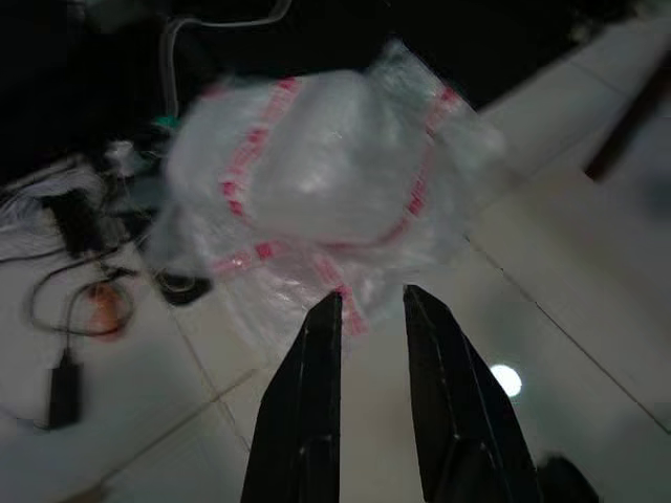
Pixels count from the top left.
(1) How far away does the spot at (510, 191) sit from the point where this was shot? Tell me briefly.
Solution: Somewhere near 89.7 centimetres.
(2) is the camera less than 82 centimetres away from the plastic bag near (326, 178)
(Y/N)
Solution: Y.
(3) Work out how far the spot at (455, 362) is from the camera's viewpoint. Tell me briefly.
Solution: The spot at (455, 362) sits about 7.9 centimetres away.
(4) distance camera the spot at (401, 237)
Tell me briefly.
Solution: 74.9 centimetres or so.
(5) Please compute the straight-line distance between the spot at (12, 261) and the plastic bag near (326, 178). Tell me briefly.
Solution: I'd say 74.7 centimetres.
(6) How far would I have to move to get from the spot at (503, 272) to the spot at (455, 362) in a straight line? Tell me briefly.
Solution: Close to 80.7 centimetres.
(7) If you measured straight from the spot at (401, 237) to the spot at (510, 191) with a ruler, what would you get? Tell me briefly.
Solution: My estimate is 30.7 centimetres.
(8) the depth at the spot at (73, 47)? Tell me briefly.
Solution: Estimated at 81.8 centimetres.
